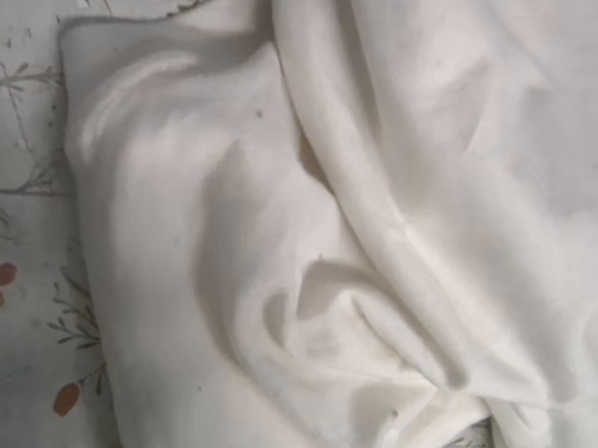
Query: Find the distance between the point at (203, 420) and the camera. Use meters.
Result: I'd say 0.14 meters.
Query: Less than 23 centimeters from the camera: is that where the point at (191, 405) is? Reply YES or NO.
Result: YES
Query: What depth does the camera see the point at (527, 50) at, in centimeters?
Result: Around 19 centimeters.
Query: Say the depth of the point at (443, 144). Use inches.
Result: Depth: 6 inches.
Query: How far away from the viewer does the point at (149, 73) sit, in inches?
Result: 5 inches.
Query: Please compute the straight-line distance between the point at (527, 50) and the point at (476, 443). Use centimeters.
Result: Around 14 centimeters.
